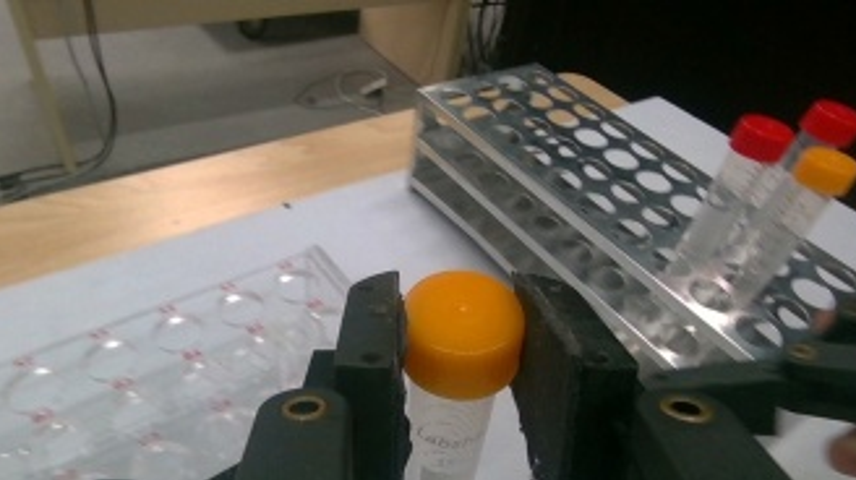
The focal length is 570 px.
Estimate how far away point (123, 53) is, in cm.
196.2
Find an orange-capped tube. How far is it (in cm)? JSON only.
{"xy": [463, 306], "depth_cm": 9.9}
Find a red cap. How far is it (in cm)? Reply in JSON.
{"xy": [763, 136], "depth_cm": 22.3}
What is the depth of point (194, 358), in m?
0.20
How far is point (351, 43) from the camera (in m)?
2.22
